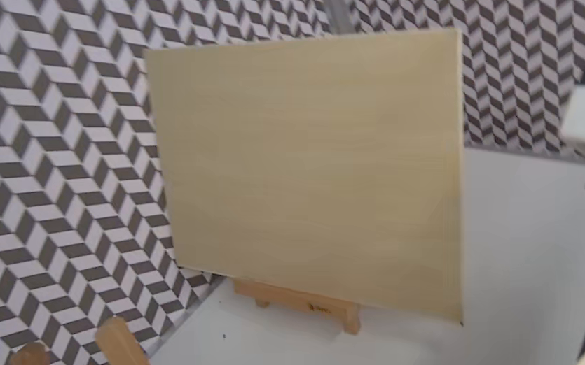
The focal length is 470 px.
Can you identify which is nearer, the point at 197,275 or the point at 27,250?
the point at 27,250

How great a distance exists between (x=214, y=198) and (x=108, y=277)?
19.6 cm

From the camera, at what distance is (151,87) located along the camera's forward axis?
0.576m

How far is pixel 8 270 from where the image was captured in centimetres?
57.0

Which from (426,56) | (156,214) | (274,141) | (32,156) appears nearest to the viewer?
(426,56)

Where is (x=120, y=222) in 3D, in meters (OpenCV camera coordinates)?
(-0.219, 0.046, 0.654)

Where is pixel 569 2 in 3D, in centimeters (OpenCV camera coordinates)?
(39.5, -23.9, 60.6)

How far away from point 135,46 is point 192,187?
0.192 m

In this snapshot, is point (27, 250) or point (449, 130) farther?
point (27, 250)

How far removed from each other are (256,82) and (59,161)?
26.3 cm

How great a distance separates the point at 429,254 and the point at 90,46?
0.454 meters

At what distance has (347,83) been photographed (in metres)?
0.423

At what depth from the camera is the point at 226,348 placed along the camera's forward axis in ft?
2.120

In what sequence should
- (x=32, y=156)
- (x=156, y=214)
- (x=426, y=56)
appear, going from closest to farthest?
(x=426, y=56) → (x=32, y=156) → (x=156, y=214)

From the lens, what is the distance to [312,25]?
851 mm

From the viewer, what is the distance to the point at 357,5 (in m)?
0.852

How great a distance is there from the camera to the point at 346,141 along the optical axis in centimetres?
44.3

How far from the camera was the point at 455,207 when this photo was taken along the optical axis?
1.309 feet

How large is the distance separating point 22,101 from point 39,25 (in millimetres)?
80

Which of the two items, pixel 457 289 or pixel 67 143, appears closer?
pixel 457 289

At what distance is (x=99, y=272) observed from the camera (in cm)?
64.5

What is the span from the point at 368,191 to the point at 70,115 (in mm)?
367

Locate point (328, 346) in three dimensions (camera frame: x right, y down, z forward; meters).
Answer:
(0.048, 0.185, 0.588)
